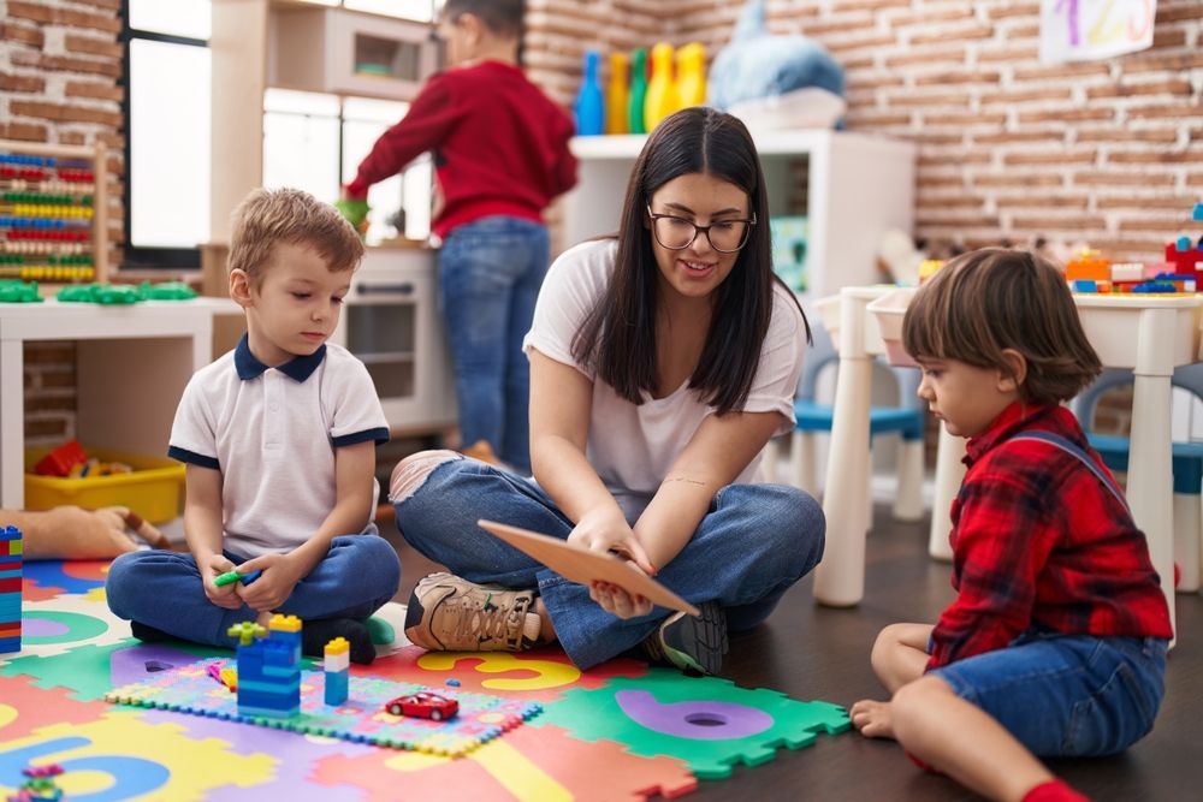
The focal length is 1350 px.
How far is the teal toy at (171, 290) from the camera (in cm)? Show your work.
Edge pixels: (138, 290), (195, 290)
Real size ≈ 12.8 cm
Size in the image = 195 − 138 = 57 px
Depth = focal length × real size / size in the image = 1350 × 12.8 / 57 = 303.2 cm
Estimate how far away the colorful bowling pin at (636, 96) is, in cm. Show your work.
Edge pixels: (638, 47), (636, 134)
Real size ≈ 27.5 cm
Size in the image = √((638 − 636)² + (134 − 47)²) = 87 px
Depth = focal length × real size / size in the image = 1350 × 27.5 / 87 = 426.7 cm
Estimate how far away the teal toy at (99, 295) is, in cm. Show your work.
Edge pixels: (55, 293), (142, 297)
Real size ≈ 18.3 cm
Size in the image = √((142 − 55)² + (297 − 293)²) = 87 px
Depth = focal length × real size / size in the image = 1350 × 18.3 / 87 = 284.0 cm
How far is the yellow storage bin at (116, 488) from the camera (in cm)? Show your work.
Edge pixels: (25, 476), (182, 494)
Real size ≈ 35.0 cm
Size in the image = √((182 − 25)² + (494 − 476)²) = 158 px
Depth = focal length × real size / size in the image = 1350 × 35.0 / 158 = 299.1 cm
